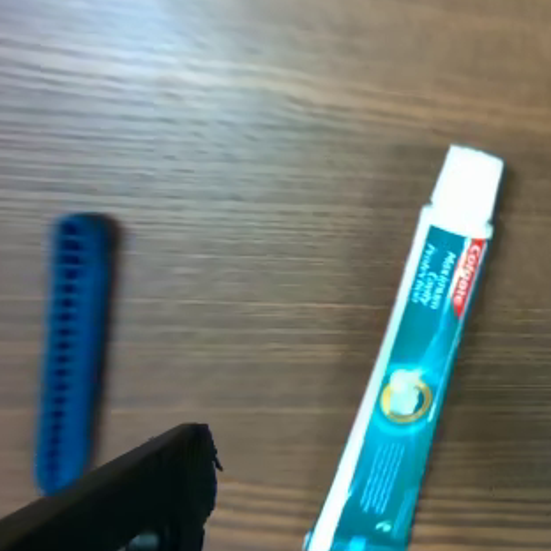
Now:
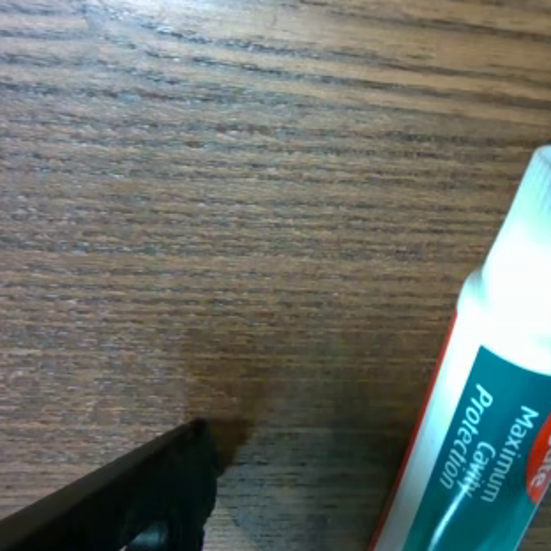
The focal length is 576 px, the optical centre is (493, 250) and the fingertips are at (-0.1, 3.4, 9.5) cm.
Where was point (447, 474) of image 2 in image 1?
[415, 294]
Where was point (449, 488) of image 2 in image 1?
[415, 302]
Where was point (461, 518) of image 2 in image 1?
[421, 320]
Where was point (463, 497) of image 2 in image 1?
[422, 306]
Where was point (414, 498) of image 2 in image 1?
[398, 315]
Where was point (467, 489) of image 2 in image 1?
[424, 301]
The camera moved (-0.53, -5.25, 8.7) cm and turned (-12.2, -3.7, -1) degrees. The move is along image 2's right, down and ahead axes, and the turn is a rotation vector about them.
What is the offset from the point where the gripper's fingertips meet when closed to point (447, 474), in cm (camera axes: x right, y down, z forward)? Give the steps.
Same point in image 1: (415, 294)
Lens distortion: small
Without the rotation = (415, 294) rotated by (12.2, 3.7, 1) degrees = (453, 170)
Shift in y = 170 - 474 = -304 px
Pixels from centre = 170 - 250 = -80 px
Depth = (focal length * move down - pixels from centre * move ahead) / shift = (576 * (-5.25) - (-80) * 8.7) / (-304) = (-3024 - (-696)) / (-304) = -2328 / (-304) = 7.7 cm
Right of the camera = (x - centre x) * depth / focal length = (447 - 493) * 7.7 / 576 = -0.6 cm
Down from the camera = (y - centre y) * depth / focal length = (474 - 250) * 7.7 / 576 = 3.0 cm
From the fingertips = (right, down, depth) - fingertips = (-0.6, 3.0, 7.7) - (-0.1, 3.4, 9.5) = (-0.5, -0.4, -1.8) cm
Would the fingertips close on that exact spot? maybe
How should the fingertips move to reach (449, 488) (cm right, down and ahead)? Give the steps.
Same point in image 1: (415, 302)
Lens distortion: small
Without the rotation = (415, 302) rotated by (12.2, 3.7, 1) degrees = (453, 178)
Shift in y = 178 - 488 = -310 px
Pixels from centre = 178 - 250 = -72 px
Depth = (focal length * move down - pixels from centre * move ahead) / shift = (576 * (-5.25) - (-72) * 8.7) / (-310) = (-3024 - (-626.4)) / (-310) = -2397.6 / (-310) = 7.7 cm
Right of the camera = (x - centre x) * depth / focal length = (449 - 493) * 7.7 / 576 = -0.6 cm
Down from the camera = (y - centre y) * depth / focal length = (488 - 250) * 7.7 / 576 = 3.2 cm
From the fingertips = (right, down, depth) - fingertips = (-0.6, 3.2, 7.7) - (-0.1, 3.4, 9.5) = (-0.5, -0.2, -1.8) cm
Would the fingertips close on that exact spot? yes
